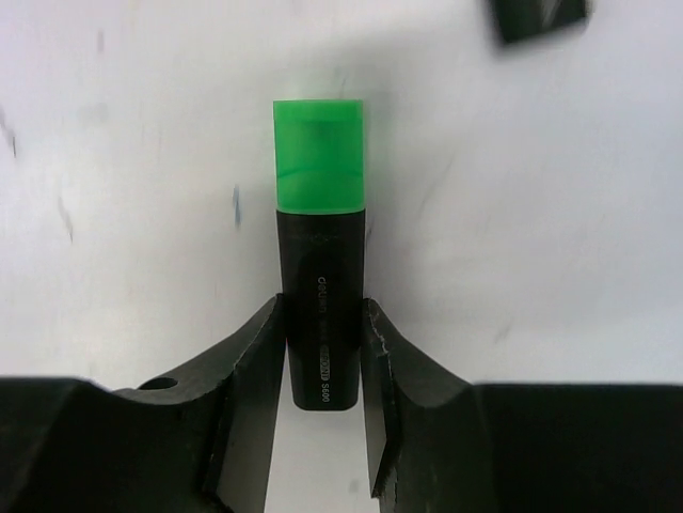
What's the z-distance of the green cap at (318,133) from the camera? 10.9cm.
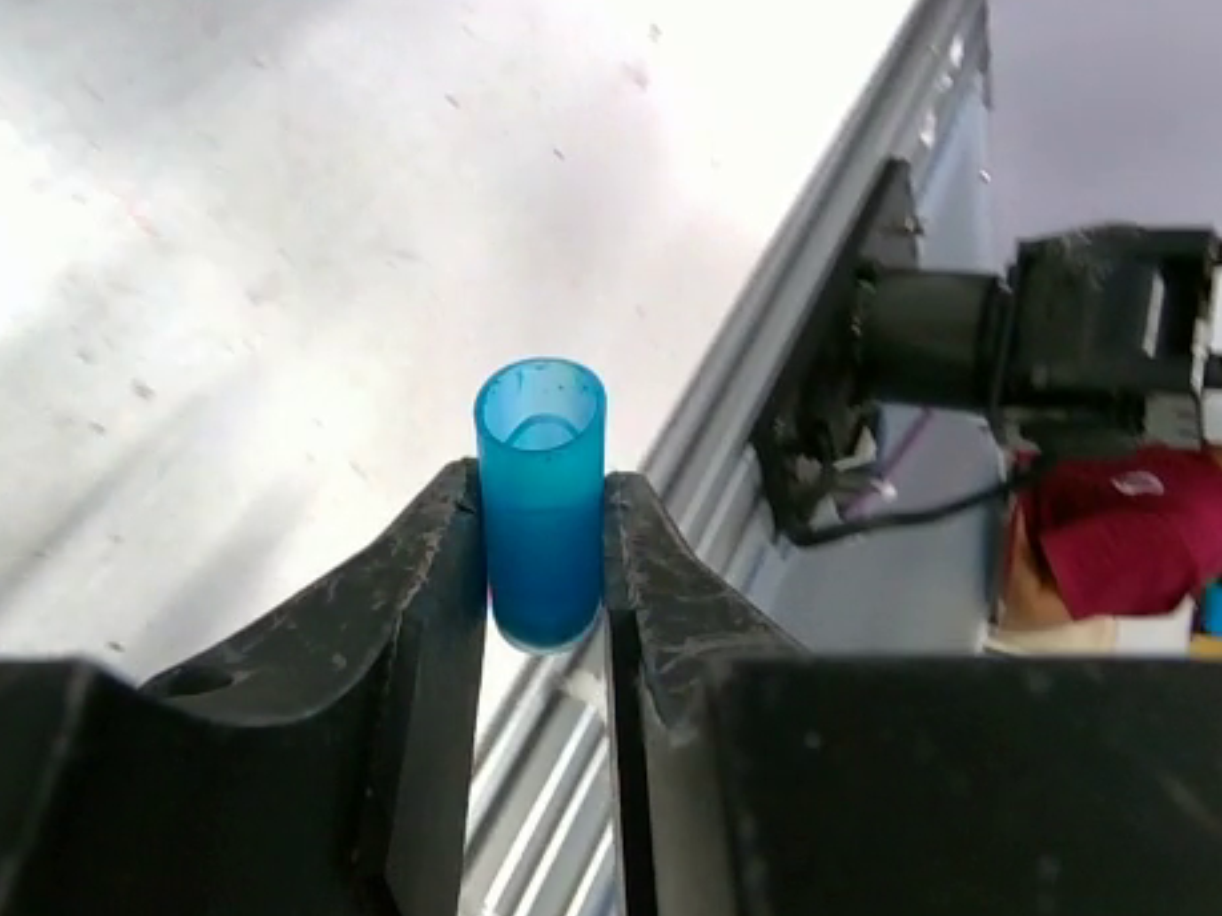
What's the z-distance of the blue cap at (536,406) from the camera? 13.7cm.
